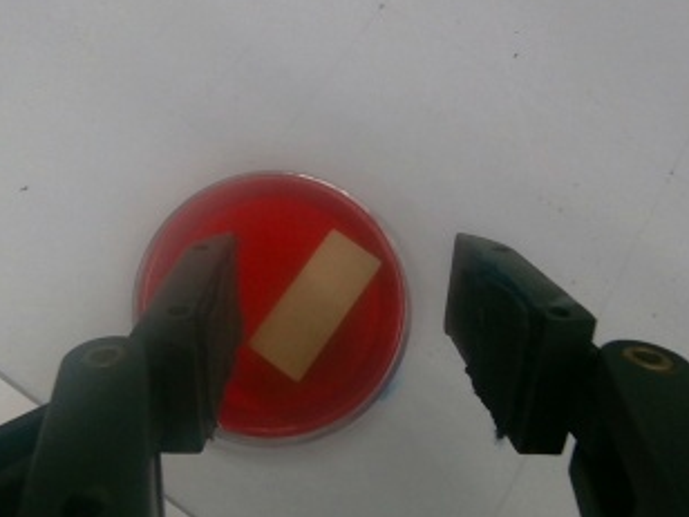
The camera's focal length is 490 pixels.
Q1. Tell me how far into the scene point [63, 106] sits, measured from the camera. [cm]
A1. The depth is 16.0 centimeters.

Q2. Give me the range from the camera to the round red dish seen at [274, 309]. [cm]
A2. The round red dish seen at [274, 309] sits about 13.6 centimeters away.

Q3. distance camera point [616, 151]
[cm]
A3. It's 18.0 centimeters away.

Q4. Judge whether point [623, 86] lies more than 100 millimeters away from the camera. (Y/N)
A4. Y

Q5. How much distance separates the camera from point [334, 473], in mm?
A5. The camera is 141 millimeters from point [334, 473].

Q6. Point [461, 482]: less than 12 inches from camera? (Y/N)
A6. Y

